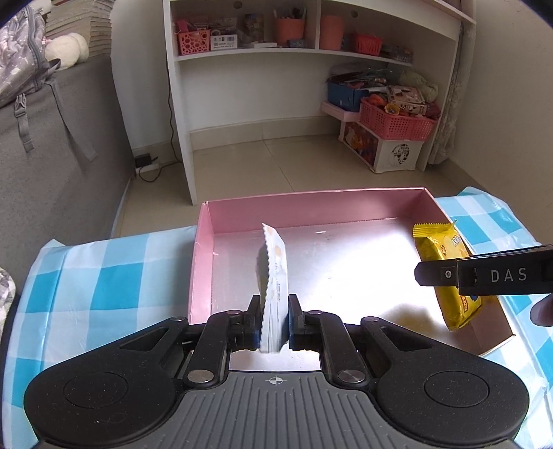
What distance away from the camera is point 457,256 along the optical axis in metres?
0.165

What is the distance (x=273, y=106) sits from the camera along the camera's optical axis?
3.455ft

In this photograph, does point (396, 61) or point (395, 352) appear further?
point (396, 61)

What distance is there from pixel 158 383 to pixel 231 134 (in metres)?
1.152

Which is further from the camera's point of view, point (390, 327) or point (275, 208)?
point (275, 208)

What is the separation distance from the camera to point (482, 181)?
2.607ft

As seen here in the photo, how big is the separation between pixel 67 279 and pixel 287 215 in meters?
0.262

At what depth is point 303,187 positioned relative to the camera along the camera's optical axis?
89.2 centimetres

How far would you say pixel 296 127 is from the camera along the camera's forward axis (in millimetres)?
1145

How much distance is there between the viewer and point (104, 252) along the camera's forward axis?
0.249 meters

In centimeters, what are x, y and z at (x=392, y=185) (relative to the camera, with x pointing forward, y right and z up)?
(92.5, 45.2, 20.8)

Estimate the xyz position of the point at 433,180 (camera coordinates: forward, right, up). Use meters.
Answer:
(0.968, 0.687, 0.256)

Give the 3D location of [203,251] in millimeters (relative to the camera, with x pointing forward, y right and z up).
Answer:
(224, -66, -11)

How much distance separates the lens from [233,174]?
93.2 centimetres

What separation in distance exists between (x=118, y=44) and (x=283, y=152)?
0.831m

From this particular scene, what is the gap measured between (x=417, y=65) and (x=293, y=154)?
0.708 m

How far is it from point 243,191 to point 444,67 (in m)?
0.941

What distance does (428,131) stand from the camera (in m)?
0.855

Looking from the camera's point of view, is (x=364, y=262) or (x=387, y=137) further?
(x=387, y=137)

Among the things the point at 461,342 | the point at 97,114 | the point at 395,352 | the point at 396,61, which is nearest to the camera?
the point at 395,352

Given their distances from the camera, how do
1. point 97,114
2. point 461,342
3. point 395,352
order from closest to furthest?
point 395,352
point 461,342
point 97,114

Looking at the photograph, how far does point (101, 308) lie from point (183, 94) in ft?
3.106

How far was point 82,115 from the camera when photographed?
0.451m
